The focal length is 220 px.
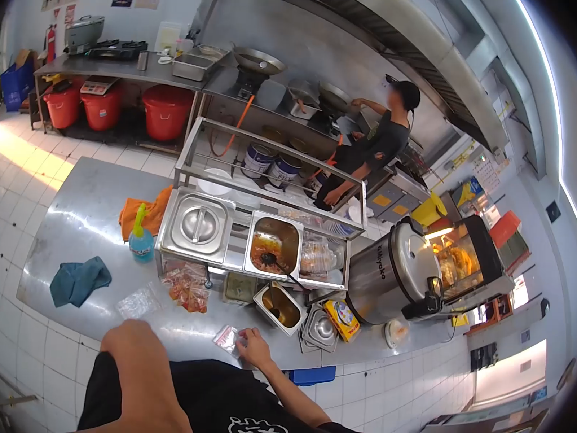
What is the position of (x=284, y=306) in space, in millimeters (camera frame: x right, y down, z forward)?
(-10, 322, 747)

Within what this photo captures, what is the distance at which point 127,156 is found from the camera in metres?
1.598

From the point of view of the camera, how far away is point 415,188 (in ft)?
7.809

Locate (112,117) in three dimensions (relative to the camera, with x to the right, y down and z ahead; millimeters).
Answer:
(-1708, -1015, 1510)

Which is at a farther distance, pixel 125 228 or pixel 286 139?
pixel 286 139

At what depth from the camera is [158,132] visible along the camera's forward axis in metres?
1.693

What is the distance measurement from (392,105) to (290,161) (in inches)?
46.76

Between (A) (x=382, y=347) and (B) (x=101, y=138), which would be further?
(B) (x=101, y=138)

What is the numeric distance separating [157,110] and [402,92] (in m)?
1.936

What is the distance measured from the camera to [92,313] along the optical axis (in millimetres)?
417

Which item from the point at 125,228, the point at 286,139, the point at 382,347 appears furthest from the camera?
the point at 286,139

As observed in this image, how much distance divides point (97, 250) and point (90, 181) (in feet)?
0.997

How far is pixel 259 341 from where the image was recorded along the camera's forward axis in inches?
23.34

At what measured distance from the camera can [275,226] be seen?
0.673m

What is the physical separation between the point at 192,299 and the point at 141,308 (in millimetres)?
176

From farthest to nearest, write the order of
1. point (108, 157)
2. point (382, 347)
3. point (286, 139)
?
point (286, 139)
point (108, 157)
point (382, 347)

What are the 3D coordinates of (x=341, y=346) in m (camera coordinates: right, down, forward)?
(0.240, 0.553, 0.817)

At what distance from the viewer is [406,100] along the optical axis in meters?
1.111

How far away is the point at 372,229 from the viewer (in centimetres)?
303.3

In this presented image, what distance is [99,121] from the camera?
1.374m

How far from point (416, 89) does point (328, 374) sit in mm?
1754

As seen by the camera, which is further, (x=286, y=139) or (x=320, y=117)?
(x=286, y=139)

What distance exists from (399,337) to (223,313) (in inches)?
35.79
